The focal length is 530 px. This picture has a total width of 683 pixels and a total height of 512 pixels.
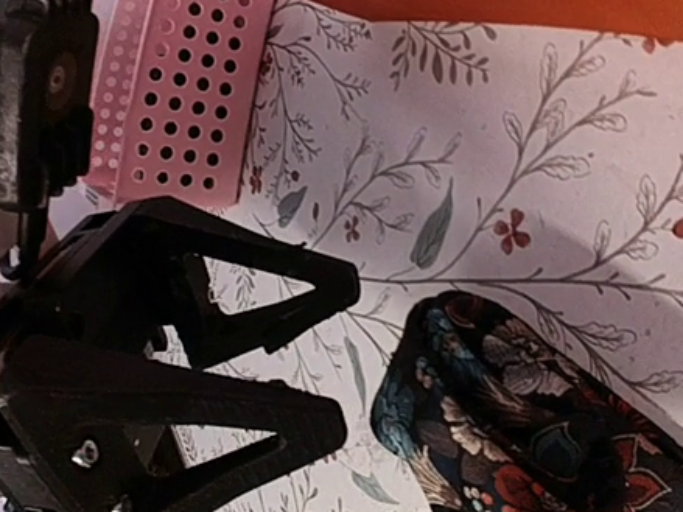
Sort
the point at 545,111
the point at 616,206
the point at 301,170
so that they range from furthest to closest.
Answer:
the point at 301,170
the point at 545,111
the point at 616,206

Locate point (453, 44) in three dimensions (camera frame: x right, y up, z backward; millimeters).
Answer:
(41, 81, -188)

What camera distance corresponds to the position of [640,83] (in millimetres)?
125

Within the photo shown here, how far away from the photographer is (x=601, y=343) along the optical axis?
133 mm

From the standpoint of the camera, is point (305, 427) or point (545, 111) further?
point (545, 111)

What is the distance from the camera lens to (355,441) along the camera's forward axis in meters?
0.224

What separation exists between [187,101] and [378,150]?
144 mm

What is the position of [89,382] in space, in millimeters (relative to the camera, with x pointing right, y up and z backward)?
(-56, -27, -106)

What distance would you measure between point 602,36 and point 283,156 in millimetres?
192

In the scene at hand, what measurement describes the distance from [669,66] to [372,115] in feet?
0.437

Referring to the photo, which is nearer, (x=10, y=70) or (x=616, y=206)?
(x=10, y=70)

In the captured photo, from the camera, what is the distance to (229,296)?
345 millimetres

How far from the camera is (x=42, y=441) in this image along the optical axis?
0.105 metres

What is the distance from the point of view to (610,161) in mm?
133

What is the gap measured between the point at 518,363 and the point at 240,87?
0.263m

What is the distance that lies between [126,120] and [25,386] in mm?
217

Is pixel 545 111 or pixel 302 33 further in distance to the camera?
pixel 302 33

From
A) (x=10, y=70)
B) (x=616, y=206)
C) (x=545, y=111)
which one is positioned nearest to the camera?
(x=10, y=70)

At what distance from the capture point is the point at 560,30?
0.148m

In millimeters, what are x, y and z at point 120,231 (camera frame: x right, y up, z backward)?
(-73, 8, -166)

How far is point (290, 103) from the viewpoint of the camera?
29.3 cm

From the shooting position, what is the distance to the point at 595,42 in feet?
0.451

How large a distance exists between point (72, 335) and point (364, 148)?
0.146 m
